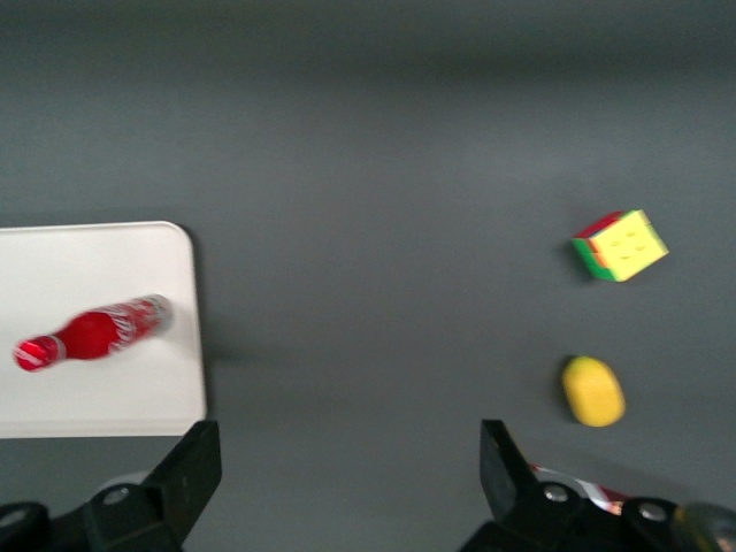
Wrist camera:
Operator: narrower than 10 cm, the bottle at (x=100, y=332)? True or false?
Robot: True
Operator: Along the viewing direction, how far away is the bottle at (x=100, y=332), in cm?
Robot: 42.7 cm or so.
